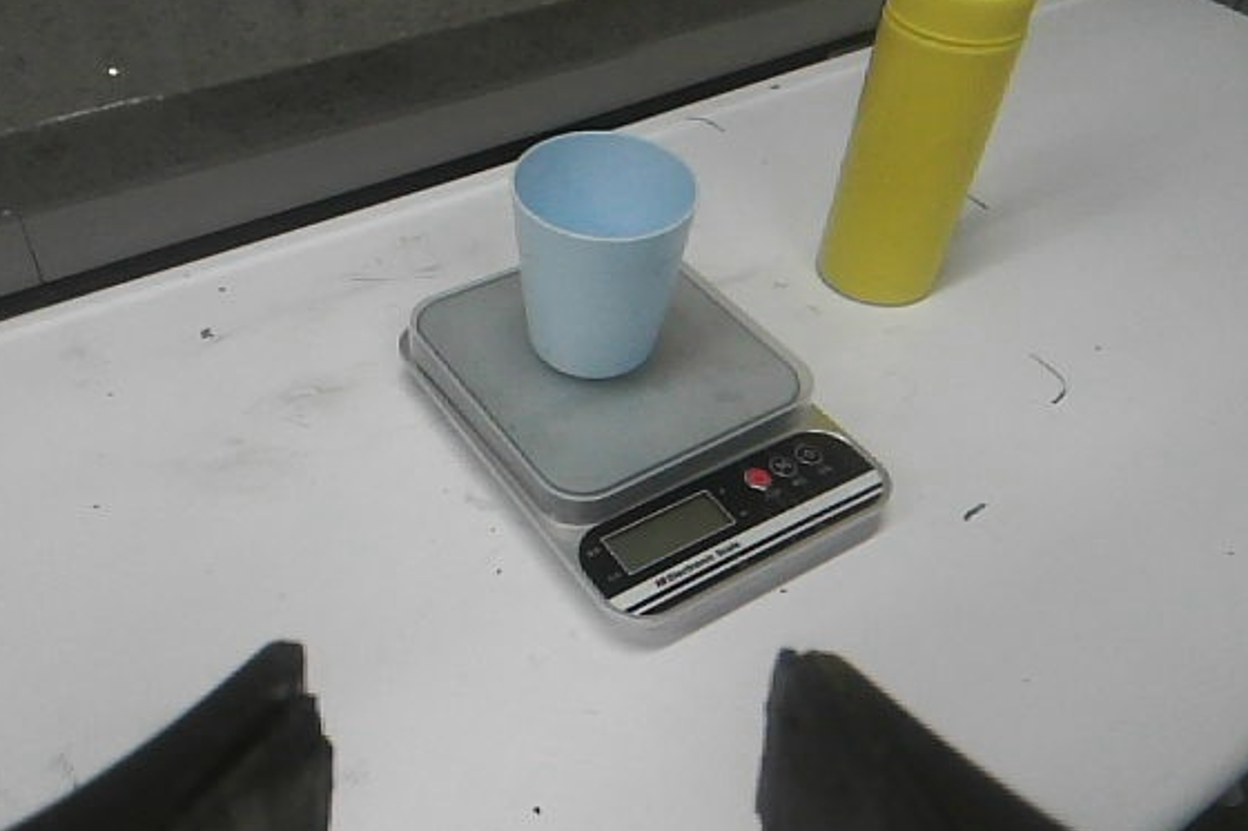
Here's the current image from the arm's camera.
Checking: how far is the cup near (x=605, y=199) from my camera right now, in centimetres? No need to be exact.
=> 46
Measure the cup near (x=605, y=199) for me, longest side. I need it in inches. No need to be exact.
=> 4
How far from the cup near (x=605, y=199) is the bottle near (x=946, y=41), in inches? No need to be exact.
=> 6
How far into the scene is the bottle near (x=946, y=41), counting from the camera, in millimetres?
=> 479
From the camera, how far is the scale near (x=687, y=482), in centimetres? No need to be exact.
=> 46
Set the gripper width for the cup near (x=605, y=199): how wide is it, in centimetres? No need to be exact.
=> 6
